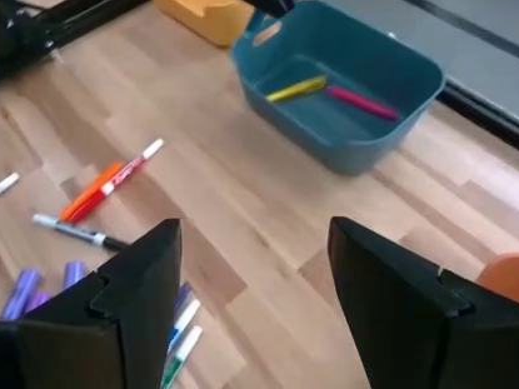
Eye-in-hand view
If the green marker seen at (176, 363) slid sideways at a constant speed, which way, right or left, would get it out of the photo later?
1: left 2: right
2
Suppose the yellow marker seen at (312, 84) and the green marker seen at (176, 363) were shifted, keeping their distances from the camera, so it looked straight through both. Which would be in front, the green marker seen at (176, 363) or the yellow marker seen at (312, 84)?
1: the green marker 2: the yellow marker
1
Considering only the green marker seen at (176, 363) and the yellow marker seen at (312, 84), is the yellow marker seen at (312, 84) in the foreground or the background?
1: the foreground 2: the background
2
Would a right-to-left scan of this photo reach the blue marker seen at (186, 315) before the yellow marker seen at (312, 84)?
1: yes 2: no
2
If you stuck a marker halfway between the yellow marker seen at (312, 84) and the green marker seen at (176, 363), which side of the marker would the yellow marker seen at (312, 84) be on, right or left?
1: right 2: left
1
